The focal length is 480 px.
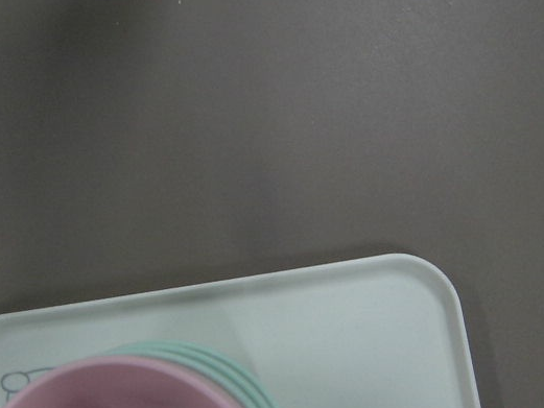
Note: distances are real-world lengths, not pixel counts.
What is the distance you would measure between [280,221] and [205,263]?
5.3 centimetres

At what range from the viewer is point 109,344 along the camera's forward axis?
288mm

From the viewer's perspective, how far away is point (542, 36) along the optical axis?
0.992 feet

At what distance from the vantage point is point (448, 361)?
10.74 inches

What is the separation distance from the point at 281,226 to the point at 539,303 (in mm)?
154

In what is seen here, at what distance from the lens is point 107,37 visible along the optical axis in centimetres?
32.2

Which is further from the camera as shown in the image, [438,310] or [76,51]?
[76,51]

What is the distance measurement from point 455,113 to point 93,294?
24.8cm

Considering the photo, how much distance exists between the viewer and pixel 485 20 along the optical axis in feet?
1.006

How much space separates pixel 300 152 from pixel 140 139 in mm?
102

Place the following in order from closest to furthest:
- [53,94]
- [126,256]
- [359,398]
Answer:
[359,398], [126,256], [53,94]

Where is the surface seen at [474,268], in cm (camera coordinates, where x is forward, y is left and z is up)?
(28.2, -11.8, -3.8)

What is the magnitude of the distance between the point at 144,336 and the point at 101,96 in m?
0.156

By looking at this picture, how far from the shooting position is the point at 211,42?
31.6 cm

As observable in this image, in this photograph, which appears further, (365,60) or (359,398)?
(365,60)

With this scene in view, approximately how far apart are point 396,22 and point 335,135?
0.082 m

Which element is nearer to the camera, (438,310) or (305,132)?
(438,310)

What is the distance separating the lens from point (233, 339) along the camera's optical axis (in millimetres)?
283

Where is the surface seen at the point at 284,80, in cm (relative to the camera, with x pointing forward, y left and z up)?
(30.9, -0.8, 7.8)

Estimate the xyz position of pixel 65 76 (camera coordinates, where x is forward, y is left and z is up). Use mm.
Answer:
(320, 137, 84)

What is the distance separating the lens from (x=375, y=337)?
0.278 meters

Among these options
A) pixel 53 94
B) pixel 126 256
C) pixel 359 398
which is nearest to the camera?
pixel 359 398

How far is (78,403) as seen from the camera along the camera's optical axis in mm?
226
